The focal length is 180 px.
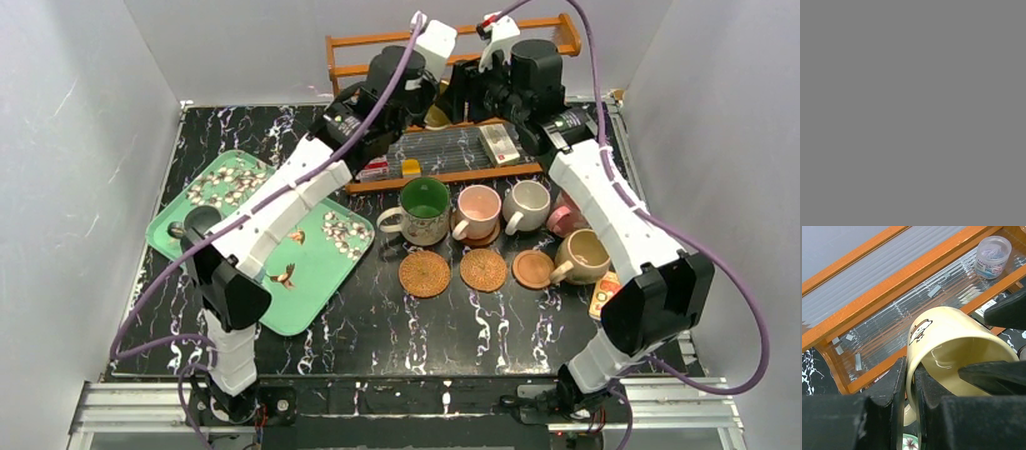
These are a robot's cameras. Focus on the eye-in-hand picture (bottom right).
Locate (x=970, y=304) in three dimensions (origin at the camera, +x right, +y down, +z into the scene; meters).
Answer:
(0.110, -0.066, 0.360)

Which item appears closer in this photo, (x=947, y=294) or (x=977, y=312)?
(x=947, y=294)

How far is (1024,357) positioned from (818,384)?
1.791 feet

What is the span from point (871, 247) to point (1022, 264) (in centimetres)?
30.9

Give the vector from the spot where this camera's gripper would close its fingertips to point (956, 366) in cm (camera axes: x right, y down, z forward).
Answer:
(4.9, 1.1, 5.1)

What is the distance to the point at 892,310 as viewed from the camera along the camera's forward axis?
567 mm

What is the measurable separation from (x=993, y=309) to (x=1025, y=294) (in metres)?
0.028

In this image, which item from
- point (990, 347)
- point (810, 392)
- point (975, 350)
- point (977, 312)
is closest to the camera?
point (990, 347)

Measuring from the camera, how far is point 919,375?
10.4 centimetres

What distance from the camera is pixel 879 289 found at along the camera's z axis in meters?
0.244

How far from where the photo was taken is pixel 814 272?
1.400 feet

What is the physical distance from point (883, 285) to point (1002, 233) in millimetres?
340

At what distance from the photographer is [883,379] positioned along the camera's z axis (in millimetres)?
97

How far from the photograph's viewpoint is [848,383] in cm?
34.8

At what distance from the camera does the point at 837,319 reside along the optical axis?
23.8 centimetres

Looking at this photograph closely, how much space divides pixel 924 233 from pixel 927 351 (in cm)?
22.5

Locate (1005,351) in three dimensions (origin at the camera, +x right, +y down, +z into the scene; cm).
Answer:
(6.2, 0.9, 12.4)

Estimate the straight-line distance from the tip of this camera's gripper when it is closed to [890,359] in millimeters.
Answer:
202

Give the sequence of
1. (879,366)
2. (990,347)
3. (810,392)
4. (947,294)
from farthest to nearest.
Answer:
(810,392) > (947,294) > (879,366) > (990,347)

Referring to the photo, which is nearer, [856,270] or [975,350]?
[975,350]

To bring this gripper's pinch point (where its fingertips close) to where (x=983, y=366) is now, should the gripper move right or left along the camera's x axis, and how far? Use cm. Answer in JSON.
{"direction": "right", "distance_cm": 4.8}

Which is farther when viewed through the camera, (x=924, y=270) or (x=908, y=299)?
(x=908, y=299)

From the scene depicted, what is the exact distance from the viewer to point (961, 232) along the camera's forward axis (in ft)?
0.830

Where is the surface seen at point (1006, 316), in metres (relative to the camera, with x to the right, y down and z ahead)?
(0.075, -0.018, 0.148)

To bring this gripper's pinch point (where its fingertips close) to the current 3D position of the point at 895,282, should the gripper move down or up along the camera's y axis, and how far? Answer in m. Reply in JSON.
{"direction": "up", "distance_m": 0.093}

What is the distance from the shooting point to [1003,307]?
0.144 m

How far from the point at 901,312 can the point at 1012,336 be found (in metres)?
0.315
